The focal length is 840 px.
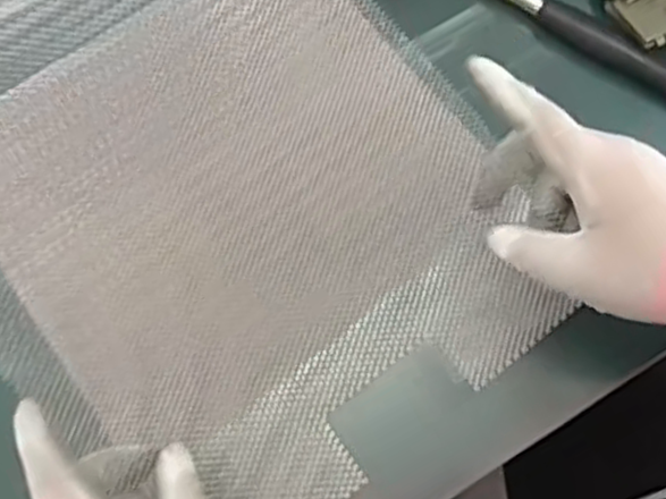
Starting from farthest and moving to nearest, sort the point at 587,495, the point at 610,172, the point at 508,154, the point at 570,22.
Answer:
the point at 587,495 → the point at 570,22 → the point at 508,154 → the point at 610,172

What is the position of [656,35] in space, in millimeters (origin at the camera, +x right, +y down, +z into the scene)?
(200, -132, 498)

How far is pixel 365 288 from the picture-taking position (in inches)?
18.40

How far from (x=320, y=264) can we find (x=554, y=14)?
223 mm

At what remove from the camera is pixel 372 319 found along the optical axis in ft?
1.54

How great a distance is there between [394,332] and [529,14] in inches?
9.02

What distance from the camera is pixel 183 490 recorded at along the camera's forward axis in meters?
0.41

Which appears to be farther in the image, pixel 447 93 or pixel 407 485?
pixel 407 485

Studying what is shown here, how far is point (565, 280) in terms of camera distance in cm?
39.2

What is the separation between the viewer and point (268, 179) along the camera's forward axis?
0.46 metres

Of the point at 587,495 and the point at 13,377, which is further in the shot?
the point at 587,495

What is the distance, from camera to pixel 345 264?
46.7 cm

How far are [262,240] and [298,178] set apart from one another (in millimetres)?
40

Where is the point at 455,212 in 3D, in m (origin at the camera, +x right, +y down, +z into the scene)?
(0.067, -0.020, 0.455)

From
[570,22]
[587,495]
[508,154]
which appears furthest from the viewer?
[587,495]

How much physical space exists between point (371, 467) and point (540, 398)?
0.381 ft

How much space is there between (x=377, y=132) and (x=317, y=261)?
0.08 metres

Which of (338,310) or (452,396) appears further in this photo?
(452,396)

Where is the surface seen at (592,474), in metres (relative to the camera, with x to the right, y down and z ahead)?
(0.209, 0.180, 0.674)

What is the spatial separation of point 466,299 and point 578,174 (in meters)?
0.11

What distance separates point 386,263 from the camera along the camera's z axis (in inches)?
18.33

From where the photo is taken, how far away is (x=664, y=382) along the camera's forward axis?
0.65 metres

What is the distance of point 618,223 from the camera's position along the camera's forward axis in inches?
14.81
